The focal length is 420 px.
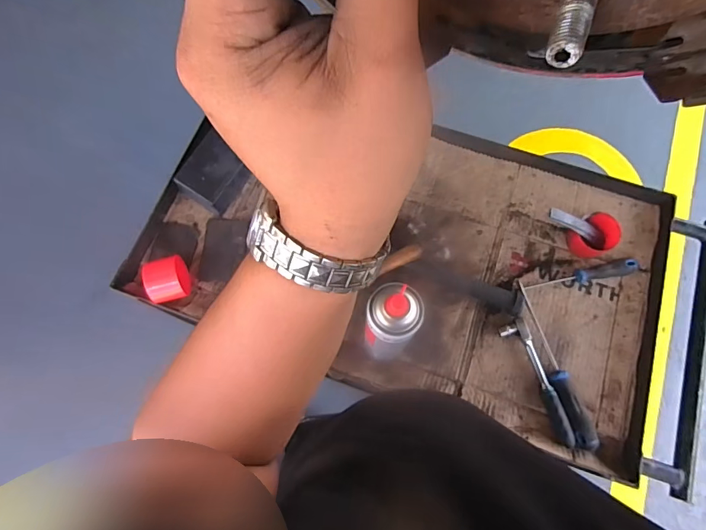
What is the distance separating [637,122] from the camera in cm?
166.1

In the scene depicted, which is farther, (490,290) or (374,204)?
(490,290)

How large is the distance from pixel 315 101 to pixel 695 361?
0.765 m

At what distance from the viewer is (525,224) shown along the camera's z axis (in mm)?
716

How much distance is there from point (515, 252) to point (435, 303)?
6.56 inches

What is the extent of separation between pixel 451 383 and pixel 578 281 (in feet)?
0.875

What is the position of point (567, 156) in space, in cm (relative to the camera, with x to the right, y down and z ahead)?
(83.3, -42.2, 163.2)

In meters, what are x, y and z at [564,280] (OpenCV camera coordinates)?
(0.345, 0.026, 0.684)

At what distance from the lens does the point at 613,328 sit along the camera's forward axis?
25.93 inches

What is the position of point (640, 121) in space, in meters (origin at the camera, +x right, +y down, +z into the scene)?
(1.134, -0.564, 1.658)

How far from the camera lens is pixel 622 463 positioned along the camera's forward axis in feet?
1.931

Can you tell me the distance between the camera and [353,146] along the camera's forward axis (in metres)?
0.129

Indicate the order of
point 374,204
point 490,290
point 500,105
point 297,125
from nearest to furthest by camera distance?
point 297,125 < point 374,204 < point 490,290 < point 500,105

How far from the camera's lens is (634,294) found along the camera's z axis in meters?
0.668

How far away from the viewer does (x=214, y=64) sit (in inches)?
4.60

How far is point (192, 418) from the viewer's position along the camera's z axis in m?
0.256

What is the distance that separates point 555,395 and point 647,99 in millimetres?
1539

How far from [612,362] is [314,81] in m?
0.693

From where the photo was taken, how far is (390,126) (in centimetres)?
12.9

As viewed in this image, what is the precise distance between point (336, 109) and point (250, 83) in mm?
25

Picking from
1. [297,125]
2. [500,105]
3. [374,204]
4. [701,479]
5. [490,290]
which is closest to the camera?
[297,125]

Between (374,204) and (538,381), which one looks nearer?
(374,204)
